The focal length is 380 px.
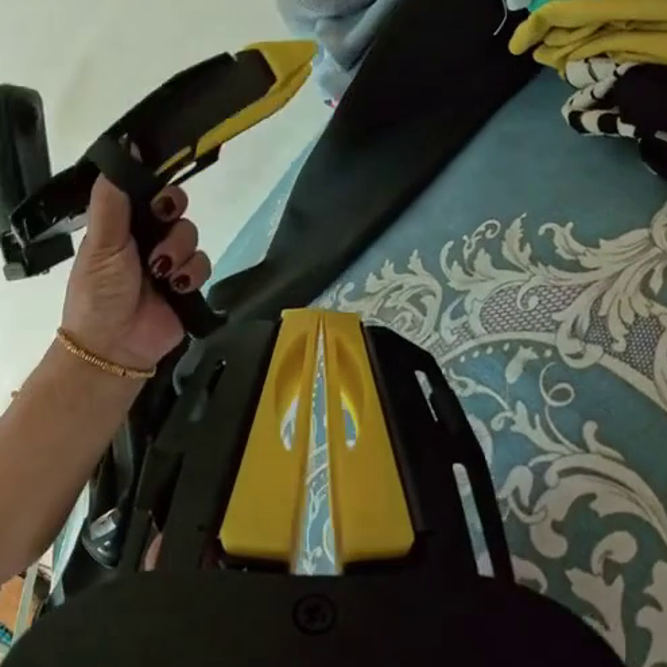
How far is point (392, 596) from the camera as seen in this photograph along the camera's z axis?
48mm

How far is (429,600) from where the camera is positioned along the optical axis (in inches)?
1.85

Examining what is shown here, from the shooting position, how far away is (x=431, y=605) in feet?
0.152

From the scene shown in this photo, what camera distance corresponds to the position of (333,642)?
0.137 feet

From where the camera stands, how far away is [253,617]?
44mm

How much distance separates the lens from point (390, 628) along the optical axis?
1.72 inches

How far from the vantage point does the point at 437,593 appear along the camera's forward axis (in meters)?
0.048

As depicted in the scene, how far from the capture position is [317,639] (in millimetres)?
42
